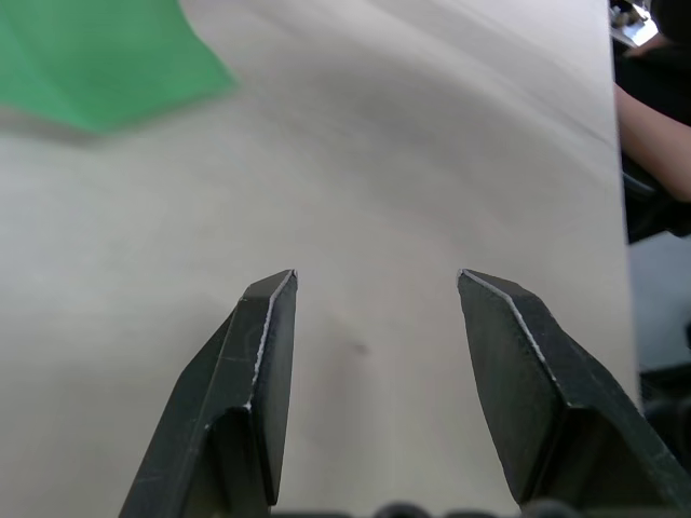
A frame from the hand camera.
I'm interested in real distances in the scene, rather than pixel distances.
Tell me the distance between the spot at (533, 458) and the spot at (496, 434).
0.5 in
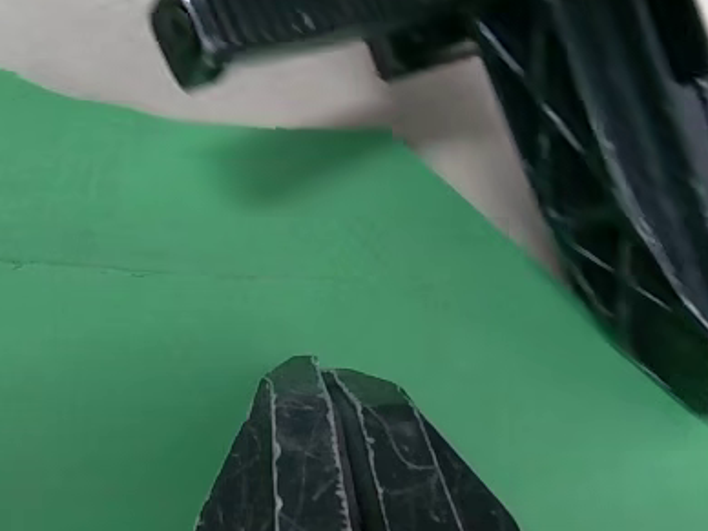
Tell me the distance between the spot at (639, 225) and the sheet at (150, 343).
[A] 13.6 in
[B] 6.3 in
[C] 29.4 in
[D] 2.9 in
D
